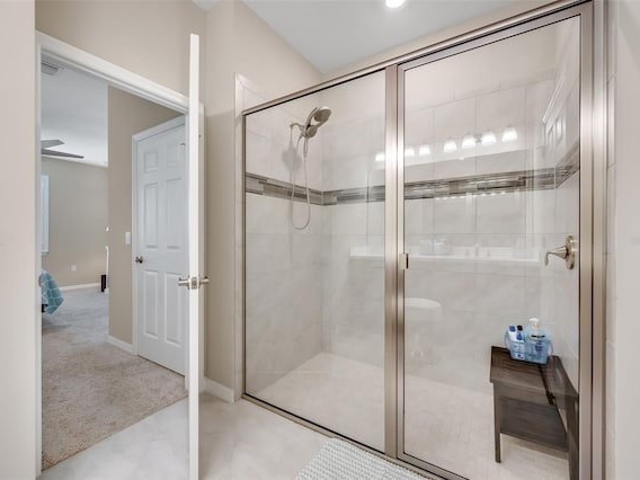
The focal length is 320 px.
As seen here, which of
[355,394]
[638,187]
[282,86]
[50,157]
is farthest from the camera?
[50,157]

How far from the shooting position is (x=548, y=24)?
1.28m

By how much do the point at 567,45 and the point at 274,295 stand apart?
1.99m

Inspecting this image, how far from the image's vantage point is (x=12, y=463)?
3.69 ft

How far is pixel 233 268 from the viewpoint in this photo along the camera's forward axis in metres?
2.13

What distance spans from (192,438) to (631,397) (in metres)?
1.61

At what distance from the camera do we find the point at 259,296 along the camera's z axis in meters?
2.20

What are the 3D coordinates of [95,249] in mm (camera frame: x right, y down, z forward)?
(-4680, 199, 6473)

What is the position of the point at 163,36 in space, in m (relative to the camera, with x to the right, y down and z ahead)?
(-0.99, -1.28, 1.98)

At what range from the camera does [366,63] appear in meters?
2.84

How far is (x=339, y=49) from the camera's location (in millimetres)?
2697

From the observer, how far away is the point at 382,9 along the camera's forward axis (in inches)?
88.3

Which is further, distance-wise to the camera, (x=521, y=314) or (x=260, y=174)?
(x=260, y=174)

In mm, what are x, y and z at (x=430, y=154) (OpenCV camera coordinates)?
(612, -471, 1780)

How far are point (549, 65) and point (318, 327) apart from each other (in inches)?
76.3

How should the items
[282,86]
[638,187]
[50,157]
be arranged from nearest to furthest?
1. [638,187]
2. [282,86]
3. [50,157]

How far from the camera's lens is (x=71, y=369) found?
255 centimetres

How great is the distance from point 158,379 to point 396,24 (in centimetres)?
323

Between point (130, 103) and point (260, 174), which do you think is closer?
point (260, 174)

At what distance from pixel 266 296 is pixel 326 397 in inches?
29.7

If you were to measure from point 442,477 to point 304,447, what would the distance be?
0.67 metres

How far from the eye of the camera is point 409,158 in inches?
65.4

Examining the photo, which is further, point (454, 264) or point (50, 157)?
point (50, 157)
